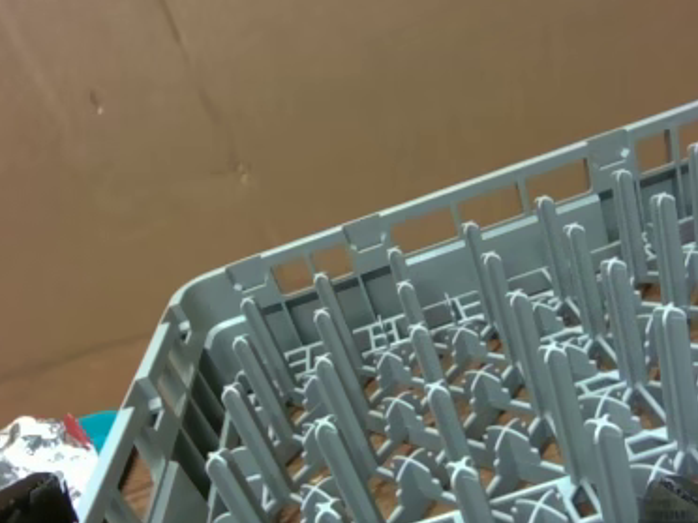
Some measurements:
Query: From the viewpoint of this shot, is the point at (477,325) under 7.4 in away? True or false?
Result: False.
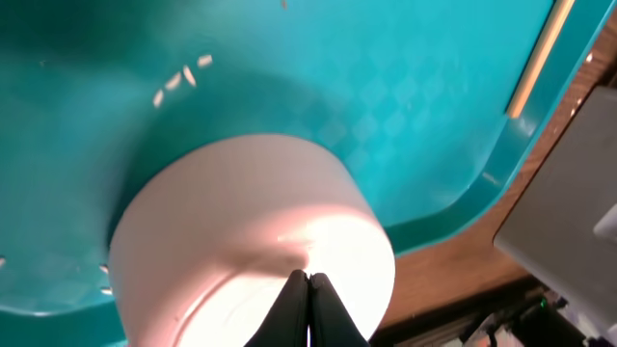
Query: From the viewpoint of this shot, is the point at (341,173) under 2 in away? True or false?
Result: False.
